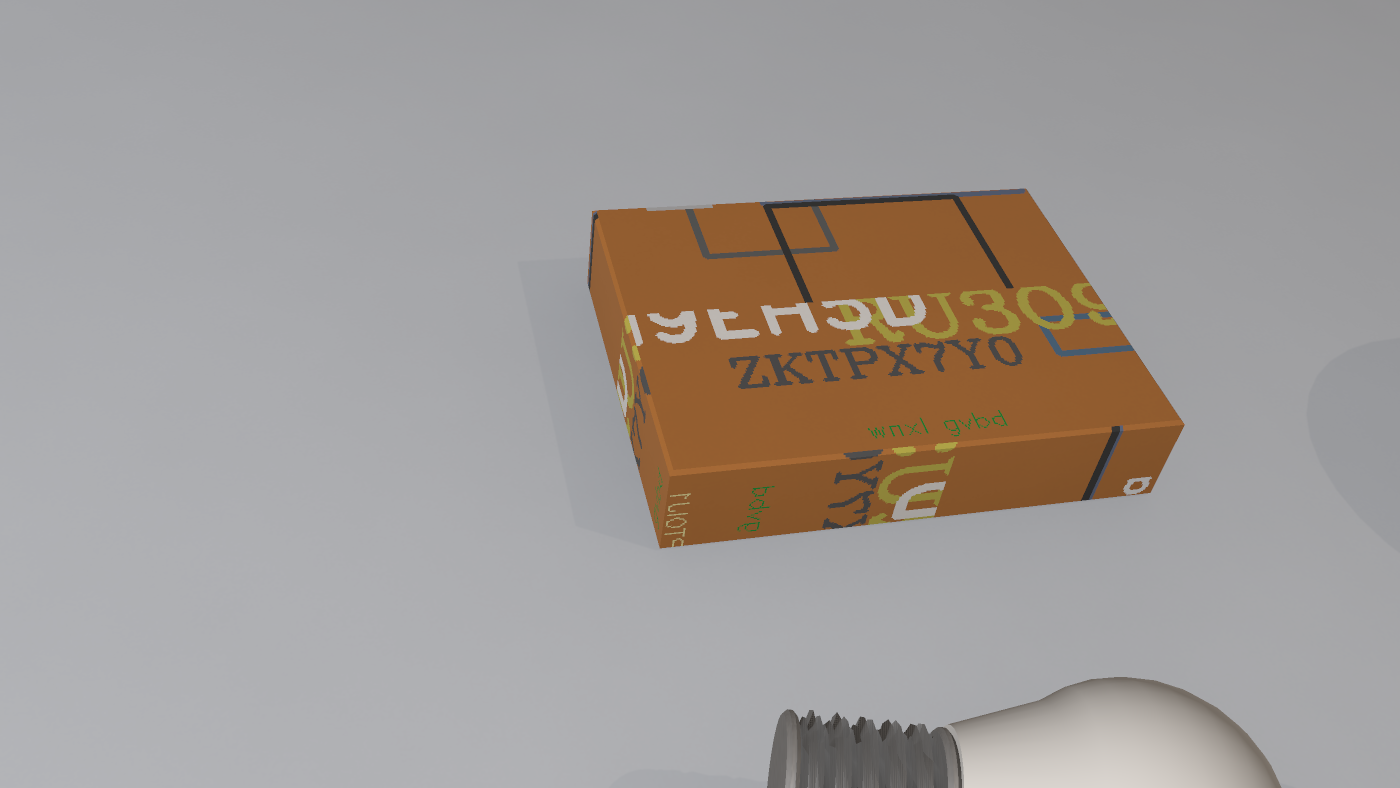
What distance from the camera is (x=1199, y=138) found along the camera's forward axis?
40.8cm

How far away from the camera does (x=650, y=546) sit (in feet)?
0.888

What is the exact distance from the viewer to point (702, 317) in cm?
28.8

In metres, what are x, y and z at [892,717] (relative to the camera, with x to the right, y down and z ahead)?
(0.035, 0.059, 0.248)

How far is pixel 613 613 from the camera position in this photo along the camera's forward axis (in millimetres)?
258

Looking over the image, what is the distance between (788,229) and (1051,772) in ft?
0.502

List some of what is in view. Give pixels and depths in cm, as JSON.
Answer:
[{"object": "box", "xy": [865, 364], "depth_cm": 28.3}]

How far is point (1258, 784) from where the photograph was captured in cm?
19.5

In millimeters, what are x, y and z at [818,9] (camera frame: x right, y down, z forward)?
(38, -125, 440)

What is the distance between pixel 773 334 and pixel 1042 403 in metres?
0.057

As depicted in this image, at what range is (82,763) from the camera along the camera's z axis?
0.735 feet

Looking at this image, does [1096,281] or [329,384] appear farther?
[1096,281]

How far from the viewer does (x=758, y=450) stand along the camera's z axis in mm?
261

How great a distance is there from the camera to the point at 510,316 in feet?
1.036

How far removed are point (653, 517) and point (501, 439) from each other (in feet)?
0.127

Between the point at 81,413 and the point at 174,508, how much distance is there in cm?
3.4

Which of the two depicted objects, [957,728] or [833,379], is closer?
[957,728]

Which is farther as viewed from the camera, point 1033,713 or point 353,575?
point 353,575
